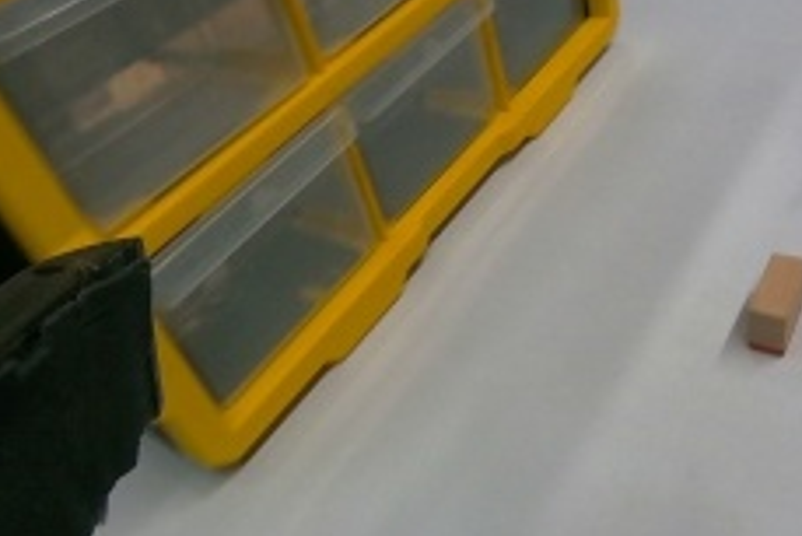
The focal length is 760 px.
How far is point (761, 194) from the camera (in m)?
0.385
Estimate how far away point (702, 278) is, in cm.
35.1
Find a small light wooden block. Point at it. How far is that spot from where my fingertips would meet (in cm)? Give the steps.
Where the fingertips would meet: at (523, 293), depth ~ 11.4 cm
Small light wooden block: at (775, 303), depth ~ 30.0 cm
Ahead = object depth - fingertip depth = 30.0 - 11.4 = 18.6 cm
Right of the fingertips ~ 11.6 cm
Down from the fingertips ~ 1.6 cm
Distance = sqrt(ahead**2 + right**2 + down**2) = sqrt(18.6**2 + 11.6**2 + 1.6**2) = 22.0 cm
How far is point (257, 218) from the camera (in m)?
0.297
